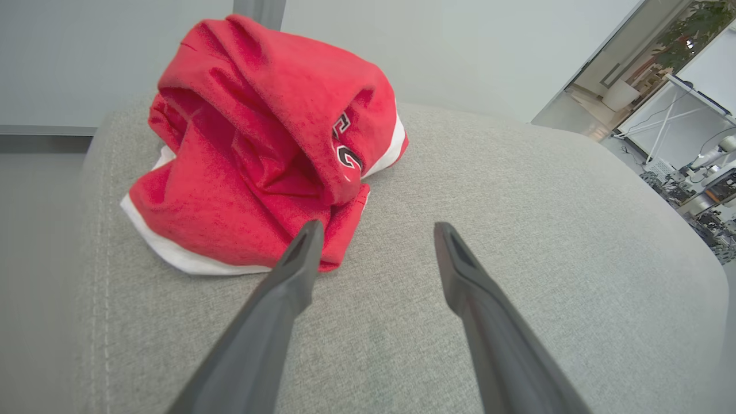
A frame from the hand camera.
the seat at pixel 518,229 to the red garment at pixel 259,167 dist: 24.6 centimetres
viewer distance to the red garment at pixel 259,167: 15.1 centimetres
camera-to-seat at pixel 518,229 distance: 27.6 centimetres
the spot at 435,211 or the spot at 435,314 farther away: the spot at 435,211
